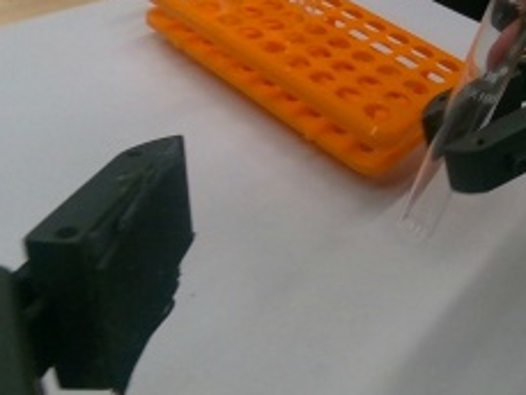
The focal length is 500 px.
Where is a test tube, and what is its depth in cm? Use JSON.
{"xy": [513, 10], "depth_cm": 13.8}
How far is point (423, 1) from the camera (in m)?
0.553
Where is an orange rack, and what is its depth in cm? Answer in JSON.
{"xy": [334, 70], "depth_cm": 33.9}
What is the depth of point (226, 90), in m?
0.374
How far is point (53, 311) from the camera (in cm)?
7.2
